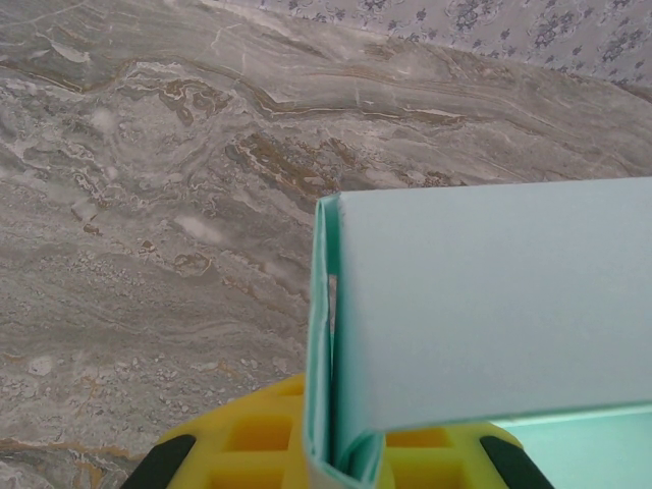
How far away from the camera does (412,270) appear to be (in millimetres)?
82

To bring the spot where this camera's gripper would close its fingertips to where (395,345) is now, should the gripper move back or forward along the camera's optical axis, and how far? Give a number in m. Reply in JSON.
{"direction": "back", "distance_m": 0.023}

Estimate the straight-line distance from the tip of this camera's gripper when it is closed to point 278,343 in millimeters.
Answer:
161

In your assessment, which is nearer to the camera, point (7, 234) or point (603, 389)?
point (603, 389)

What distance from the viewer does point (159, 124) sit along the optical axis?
0.976 ft

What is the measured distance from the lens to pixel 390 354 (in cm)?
6.8

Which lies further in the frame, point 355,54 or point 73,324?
point 355,54

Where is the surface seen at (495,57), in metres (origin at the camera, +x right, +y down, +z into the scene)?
(0.213, -0.243, 0.513)

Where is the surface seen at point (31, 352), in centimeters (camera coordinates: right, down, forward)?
(-15.8, 5.7, 20.8)

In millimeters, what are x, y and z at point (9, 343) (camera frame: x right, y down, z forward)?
(-169, 52, 207)

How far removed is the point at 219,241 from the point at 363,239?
0.20 m

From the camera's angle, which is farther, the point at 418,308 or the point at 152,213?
the point at 152,213

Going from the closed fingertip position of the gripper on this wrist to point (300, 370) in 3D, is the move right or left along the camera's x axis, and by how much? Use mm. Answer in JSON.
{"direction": "left", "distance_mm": 20}

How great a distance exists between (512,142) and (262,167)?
268mm

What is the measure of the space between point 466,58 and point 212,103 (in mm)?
306

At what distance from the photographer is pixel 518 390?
6.3 centimetres

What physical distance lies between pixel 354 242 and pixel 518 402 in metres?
0.04

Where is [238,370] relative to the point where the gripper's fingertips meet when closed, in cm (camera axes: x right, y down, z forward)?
(-5.5, 3.8, 14.1)

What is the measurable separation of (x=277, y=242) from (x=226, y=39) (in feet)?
0.69

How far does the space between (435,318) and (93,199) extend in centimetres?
25.5

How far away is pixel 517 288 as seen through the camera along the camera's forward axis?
0.255ft

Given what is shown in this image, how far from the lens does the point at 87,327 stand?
0.22 m

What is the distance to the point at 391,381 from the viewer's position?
0.211 ft

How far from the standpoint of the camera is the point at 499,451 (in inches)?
2.29

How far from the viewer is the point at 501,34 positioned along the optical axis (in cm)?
48.4

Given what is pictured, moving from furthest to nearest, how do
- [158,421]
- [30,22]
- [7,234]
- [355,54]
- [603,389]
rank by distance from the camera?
[355,54]
[30,22]
[7,234]
[158,421]
[603,389]

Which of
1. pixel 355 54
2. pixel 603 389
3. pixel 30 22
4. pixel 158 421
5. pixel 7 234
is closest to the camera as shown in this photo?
pixel 603 389
